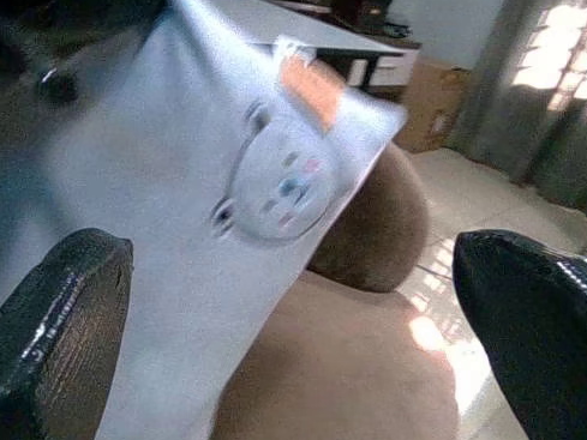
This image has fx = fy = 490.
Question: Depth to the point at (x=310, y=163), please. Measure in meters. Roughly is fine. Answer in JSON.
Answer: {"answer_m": 0.31}

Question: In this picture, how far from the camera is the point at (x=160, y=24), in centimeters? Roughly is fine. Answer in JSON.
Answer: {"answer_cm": 25}

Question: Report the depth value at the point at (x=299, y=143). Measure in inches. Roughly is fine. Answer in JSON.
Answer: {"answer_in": 12}

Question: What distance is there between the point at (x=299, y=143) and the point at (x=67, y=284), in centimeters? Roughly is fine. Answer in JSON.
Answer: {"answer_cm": 24}

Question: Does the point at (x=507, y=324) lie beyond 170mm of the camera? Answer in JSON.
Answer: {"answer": false}

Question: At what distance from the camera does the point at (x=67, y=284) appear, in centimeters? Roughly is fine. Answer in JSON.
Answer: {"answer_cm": 7}

